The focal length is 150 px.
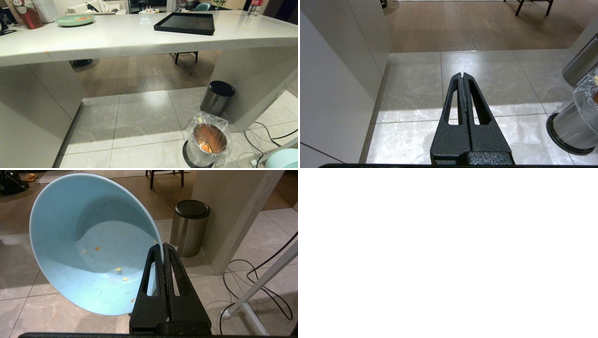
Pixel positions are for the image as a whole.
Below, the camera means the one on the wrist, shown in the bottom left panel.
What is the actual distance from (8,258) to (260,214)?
2.029 m

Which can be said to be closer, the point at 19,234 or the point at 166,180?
the point at 19,234

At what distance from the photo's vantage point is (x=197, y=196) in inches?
41.20

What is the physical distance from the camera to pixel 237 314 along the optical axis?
29.76 inches

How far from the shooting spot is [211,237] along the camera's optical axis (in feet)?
3.019

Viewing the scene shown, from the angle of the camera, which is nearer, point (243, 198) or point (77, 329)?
point (243, 198)

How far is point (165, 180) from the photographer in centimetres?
189.2

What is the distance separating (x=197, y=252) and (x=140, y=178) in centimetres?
143.0

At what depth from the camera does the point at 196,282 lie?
0.887 metres

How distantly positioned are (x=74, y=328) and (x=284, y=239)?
149.5cm

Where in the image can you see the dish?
[93, 247]

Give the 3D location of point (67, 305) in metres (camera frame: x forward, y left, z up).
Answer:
(0.809, 0.450, -0.276)

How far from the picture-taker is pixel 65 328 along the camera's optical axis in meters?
0.732

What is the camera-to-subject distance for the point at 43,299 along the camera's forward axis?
2.741ft

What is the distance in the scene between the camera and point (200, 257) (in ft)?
3.308

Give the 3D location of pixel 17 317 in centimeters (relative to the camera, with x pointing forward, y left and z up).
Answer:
(76.9, 68.4, -32.4)

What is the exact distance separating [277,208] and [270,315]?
111.7cm

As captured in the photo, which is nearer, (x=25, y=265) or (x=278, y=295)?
(x=278, y=295)
